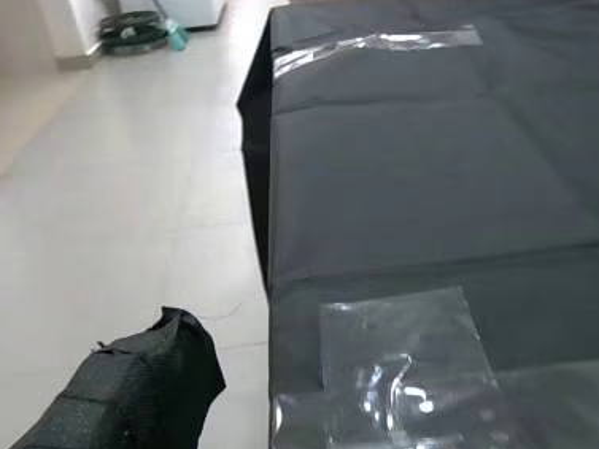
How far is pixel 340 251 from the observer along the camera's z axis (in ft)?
0.950

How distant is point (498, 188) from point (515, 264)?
0.229 feet

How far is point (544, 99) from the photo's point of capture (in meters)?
0.426

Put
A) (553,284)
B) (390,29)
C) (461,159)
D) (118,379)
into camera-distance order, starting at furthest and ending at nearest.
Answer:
(390,29)
(461,159)
(553,284)
(118,379)

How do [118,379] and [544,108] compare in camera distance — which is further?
[544,108]

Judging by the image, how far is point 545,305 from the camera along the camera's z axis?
0.786 ft

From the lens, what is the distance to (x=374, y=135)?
1.315ft

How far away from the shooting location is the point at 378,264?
278 mm

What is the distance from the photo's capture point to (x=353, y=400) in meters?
0.208

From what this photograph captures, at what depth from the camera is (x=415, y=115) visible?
0.424 m

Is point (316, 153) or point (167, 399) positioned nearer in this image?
point (167, 399)

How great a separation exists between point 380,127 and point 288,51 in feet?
0.677

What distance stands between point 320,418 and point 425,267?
9.4 cm

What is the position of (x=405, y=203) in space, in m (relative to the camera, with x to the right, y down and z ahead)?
(0.053, -0.010, 0.322)

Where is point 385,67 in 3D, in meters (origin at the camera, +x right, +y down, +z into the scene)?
(0.068, -0.121, 0.516)

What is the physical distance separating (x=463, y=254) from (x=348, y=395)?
9.7 centimetres

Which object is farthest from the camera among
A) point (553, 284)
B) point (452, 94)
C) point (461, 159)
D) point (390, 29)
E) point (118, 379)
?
point (390, 29)

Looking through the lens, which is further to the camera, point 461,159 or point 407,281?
point 461,159

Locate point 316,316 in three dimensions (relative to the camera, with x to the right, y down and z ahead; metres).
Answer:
(0.007, 0.036, 0.251)

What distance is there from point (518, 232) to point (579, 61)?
26.4 centimetres

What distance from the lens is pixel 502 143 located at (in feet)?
1.220

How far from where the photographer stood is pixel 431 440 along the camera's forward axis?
7.43 inches
